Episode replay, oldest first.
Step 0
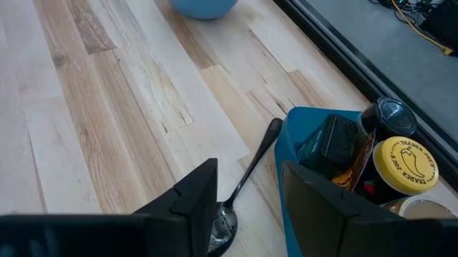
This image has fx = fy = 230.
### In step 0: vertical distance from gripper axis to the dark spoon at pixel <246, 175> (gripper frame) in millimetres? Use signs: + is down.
92

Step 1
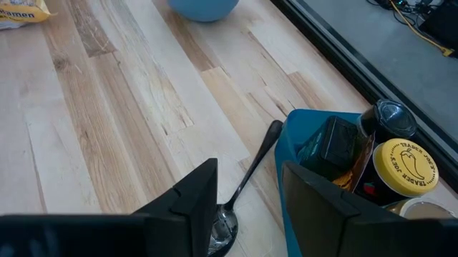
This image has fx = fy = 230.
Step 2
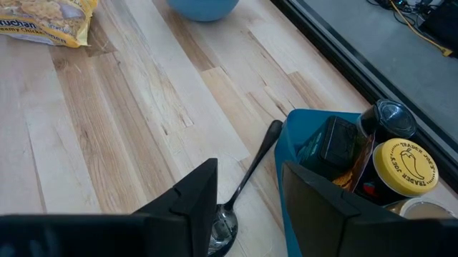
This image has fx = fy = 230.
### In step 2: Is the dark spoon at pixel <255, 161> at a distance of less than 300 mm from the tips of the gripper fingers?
yep

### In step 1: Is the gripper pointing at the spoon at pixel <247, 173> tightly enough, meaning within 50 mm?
nope

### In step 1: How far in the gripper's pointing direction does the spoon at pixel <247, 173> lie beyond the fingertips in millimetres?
147

